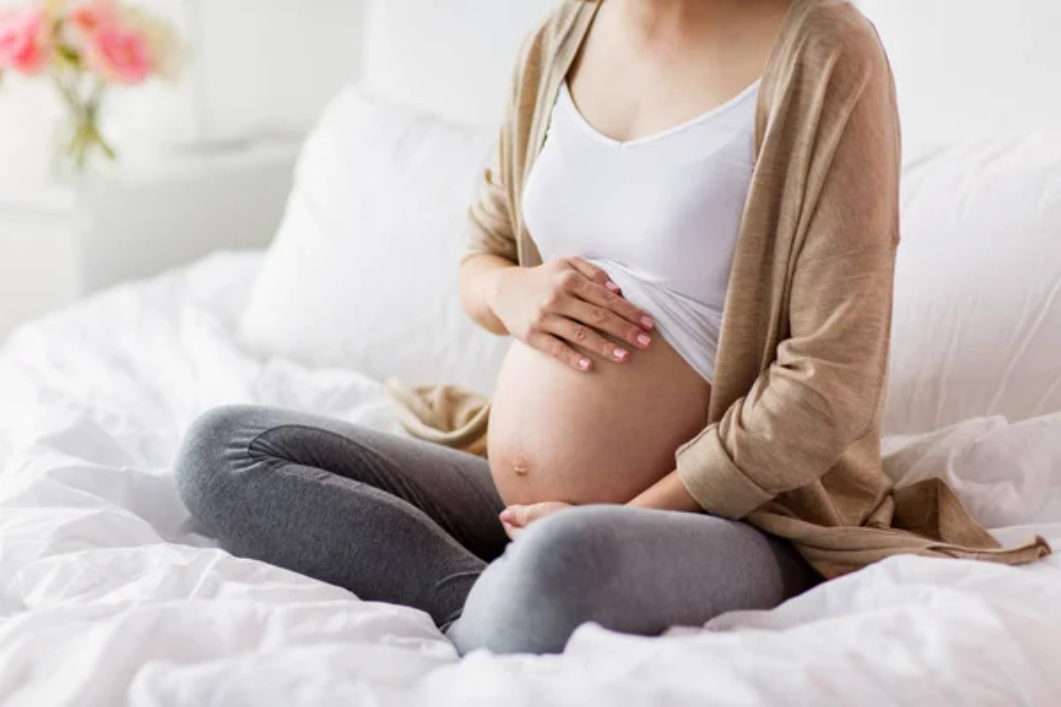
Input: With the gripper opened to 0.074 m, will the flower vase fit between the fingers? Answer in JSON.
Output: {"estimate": false}
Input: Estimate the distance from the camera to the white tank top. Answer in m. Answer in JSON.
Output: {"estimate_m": 2.12}
